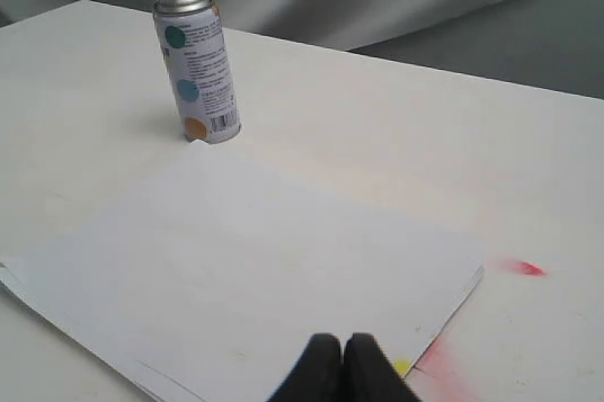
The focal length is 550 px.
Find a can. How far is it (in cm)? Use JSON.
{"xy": [188, 25], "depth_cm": 49.8}
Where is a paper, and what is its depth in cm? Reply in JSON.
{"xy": [197, 286], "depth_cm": 40.3}
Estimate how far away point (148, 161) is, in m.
0.555
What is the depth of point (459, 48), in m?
0.918
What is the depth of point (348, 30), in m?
1.009
